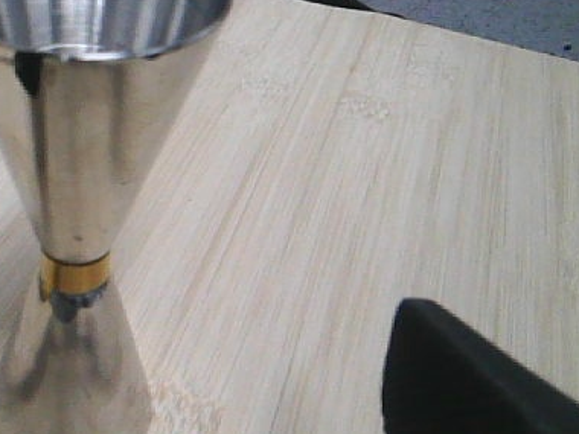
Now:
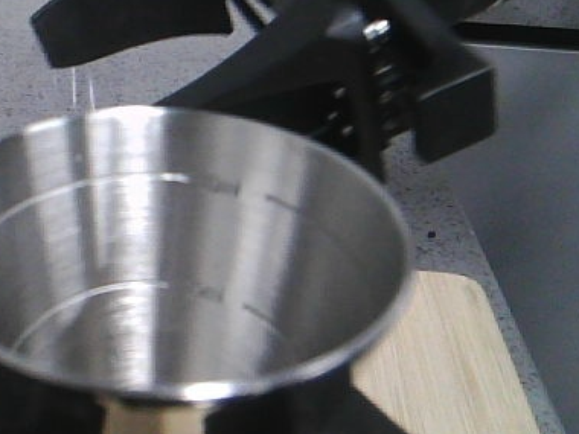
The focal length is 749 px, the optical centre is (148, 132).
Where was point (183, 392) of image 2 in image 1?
moved
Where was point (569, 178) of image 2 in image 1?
out of view
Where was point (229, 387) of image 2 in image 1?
moved
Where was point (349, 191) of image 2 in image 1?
moved
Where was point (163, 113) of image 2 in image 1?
moved
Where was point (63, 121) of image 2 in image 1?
moved
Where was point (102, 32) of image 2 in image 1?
out of view
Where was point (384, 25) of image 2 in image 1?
out of view
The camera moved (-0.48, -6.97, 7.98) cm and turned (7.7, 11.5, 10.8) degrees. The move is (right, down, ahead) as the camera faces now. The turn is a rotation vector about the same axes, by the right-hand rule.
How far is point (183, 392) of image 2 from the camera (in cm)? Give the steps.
In image 1: it moved, so can't triangulate
Estimated depth: about 6.7 cm
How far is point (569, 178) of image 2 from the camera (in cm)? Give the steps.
In image 1: out of view, so can't triangulate
Estimated depth: about 81.7 cm
